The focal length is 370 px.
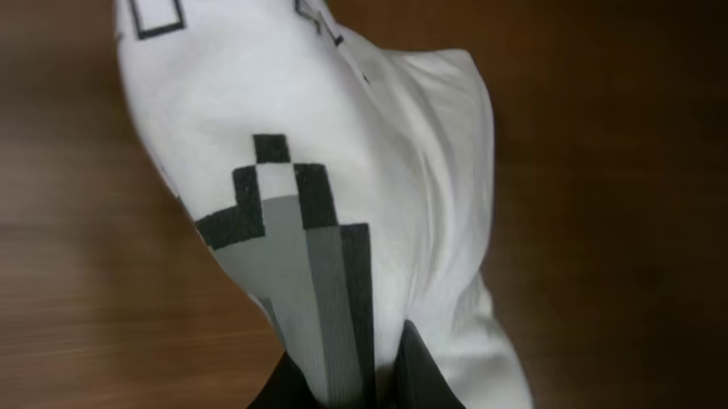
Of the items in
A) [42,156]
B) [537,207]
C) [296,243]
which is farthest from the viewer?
[537,207]

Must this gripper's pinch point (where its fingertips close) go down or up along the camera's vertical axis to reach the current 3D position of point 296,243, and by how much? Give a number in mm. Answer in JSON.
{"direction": "up", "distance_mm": 28}

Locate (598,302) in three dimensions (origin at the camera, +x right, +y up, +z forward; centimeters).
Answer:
(17.8, -7.5, 27.3)

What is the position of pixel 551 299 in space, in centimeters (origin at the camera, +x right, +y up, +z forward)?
(13.7, -6.9, 26.3)

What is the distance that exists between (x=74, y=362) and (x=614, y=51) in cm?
39.7

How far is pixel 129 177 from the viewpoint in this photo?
0.195 m

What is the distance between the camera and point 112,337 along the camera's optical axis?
0.197m

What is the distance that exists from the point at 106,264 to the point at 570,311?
301 mm

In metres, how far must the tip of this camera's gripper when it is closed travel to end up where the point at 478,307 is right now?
0.163

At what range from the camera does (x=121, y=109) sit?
0.193 metres

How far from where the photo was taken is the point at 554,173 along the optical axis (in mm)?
259

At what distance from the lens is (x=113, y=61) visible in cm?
19.1

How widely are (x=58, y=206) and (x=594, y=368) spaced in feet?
1.195

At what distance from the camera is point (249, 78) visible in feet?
0.252

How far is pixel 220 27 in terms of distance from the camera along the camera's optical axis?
0.246 feet

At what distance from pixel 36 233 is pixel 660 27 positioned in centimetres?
42.9

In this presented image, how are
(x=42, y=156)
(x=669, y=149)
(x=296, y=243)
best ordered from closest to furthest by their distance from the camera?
(x=296, y=243)
(x=42, y=156)
(x=669, y=149)

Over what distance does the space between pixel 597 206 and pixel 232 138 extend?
0.913 feet

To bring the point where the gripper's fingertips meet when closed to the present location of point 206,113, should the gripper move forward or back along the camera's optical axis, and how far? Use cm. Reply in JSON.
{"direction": "back", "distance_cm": 1.9}

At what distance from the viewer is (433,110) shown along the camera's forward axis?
0.204m

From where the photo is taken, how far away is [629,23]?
10.61 inches

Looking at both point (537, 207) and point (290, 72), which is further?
point (537, 207)

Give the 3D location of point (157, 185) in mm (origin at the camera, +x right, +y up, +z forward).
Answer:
(-110, 9, 199)

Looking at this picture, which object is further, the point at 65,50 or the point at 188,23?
the point at 65,50

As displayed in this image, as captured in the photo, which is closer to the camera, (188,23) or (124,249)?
(188,23)

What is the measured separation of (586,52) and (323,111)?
0.263 meters

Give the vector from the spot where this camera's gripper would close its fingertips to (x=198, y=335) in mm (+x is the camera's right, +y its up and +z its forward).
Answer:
(-91, -40, 112)
